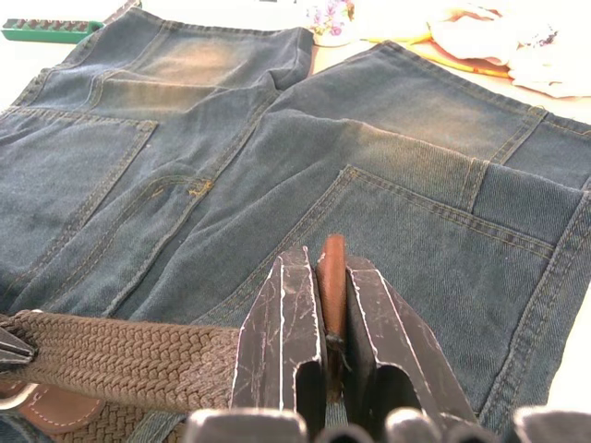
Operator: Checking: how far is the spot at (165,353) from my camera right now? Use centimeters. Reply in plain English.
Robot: Along the camera's viewing axis, the spot at (165,353) is 12.7 centimeters out.
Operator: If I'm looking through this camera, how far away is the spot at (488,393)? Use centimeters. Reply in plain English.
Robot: The camera is separated from the spot at (488,393) by 17.2 centimeters.
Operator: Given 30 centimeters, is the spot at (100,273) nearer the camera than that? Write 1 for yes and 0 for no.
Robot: 1
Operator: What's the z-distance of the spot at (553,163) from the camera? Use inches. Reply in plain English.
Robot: The distance between the lens and the spot at (553,163) is 10.8 inches.
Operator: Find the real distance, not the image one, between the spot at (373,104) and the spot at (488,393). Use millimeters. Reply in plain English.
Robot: Measured in 3D, the distance from the spot at (373,104) to the spot at (488,393) is 249 millimeters.
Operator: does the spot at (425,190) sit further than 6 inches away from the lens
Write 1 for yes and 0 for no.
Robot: 1
